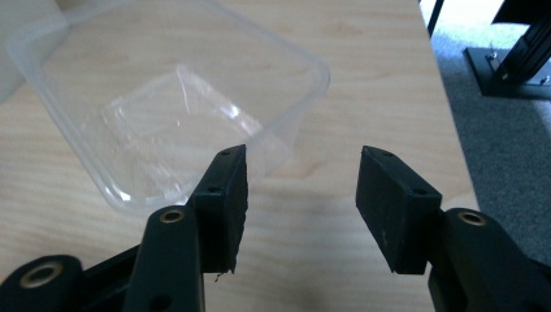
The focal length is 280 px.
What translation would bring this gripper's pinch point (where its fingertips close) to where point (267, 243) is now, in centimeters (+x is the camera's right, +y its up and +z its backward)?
(-1.3, -4.2, -4.4)

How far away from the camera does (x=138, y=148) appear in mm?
199

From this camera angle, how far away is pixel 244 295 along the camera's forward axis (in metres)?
0.142

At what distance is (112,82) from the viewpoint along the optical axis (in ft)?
0.795

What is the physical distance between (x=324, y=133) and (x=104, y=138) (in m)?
0.160

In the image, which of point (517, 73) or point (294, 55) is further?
point (517, 73)

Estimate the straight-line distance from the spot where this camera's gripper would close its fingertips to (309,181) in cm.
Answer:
6.8

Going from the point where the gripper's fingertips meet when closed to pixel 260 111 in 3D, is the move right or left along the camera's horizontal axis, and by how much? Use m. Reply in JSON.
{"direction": "left", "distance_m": 0.020}

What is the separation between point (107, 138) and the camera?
0.206 meters

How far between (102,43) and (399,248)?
12.59 inches

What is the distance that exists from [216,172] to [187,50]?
220 mm

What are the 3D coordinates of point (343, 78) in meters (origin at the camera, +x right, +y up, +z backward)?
(0.057, 0.064, -0.234)

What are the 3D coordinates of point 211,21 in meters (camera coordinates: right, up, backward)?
(-0.067, 0.140, -0.294)

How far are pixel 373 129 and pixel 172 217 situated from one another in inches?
6.52

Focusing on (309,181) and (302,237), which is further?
(309,181)

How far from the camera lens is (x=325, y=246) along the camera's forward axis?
0.508 ft

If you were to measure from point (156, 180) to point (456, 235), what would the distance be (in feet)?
0.553

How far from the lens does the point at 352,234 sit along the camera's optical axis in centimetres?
15.8

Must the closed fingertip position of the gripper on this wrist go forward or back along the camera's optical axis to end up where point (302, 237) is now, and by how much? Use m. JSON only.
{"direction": "forward", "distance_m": 0.046}

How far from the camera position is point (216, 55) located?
0.849 feet

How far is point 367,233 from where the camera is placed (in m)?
0.158

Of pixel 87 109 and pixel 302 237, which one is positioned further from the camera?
pixel 87 109

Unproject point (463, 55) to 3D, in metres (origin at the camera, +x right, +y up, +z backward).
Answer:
(0.849, 0.453, -1.264)

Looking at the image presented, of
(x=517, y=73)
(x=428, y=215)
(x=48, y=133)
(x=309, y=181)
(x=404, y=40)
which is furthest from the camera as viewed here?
(x=517, y=73)

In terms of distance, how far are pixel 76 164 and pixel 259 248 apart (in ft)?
0.464

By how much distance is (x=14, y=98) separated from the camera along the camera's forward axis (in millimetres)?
235

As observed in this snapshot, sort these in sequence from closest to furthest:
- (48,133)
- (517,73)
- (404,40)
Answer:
1. (48,133)
2. (404,40)
3. (517,73)
